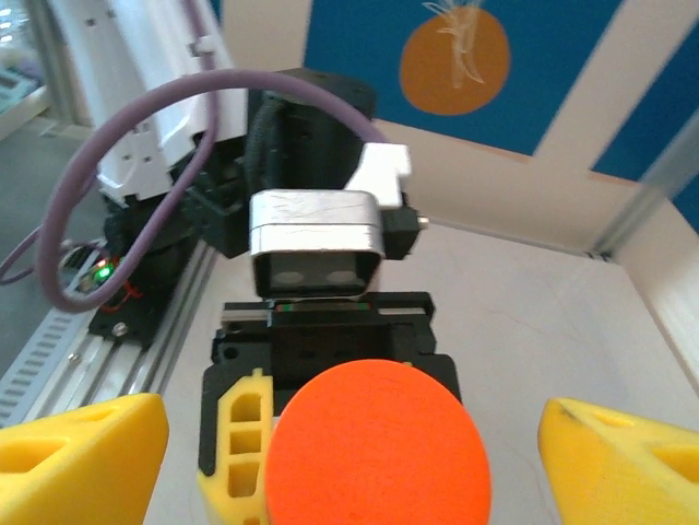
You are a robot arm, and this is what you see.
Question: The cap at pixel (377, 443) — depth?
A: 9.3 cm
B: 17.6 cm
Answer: A

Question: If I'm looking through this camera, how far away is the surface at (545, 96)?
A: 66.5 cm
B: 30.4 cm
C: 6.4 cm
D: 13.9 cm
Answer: A

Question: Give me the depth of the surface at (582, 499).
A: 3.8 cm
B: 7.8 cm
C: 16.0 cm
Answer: B

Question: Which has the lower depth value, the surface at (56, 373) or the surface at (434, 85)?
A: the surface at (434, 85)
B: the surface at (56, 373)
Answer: B

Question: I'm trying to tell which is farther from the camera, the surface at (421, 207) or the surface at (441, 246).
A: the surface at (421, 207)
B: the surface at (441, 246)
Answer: A

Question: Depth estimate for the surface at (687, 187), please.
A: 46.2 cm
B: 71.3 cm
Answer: B

